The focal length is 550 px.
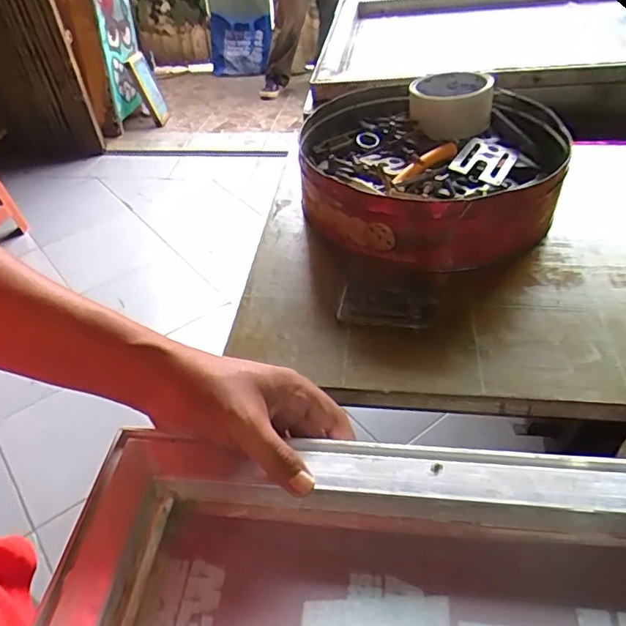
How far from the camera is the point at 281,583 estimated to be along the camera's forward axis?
0.310 metres

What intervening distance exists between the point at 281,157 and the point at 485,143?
2.150m

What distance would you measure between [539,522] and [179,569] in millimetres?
208

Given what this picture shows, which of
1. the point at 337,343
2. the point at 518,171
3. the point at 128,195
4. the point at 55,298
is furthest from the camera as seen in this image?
the point at 128,195

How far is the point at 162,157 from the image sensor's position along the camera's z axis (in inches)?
101.72

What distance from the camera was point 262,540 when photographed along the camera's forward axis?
12.96 inches

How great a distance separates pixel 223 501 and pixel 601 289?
350 mm

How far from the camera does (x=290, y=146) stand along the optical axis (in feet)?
8.508

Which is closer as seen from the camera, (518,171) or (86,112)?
(518,171)

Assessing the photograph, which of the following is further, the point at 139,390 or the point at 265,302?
the point at 265,302

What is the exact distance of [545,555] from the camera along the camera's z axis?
30.9cm

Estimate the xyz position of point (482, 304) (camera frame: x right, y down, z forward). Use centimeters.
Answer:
(14.1, -0.7, 45.8)

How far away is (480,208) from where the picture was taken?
452mm

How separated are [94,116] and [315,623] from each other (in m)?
2.756

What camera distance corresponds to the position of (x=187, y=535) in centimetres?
33.3

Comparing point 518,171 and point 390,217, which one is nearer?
point 390,217

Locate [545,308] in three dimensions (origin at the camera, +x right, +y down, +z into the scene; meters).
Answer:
(0.191, -0.004, 0.452)

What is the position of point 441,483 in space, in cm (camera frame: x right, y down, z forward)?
(7.4, 9.9, 32.0)

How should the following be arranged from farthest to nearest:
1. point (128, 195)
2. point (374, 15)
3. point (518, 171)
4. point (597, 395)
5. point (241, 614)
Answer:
point (128, 195), point (374, 15), point (518, 171), point (597, 395), point (241, 614)

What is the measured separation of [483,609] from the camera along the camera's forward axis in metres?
0.294

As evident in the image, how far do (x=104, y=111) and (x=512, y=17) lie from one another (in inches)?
85.04

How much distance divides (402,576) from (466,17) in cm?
107.9

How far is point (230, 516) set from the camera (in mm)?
342
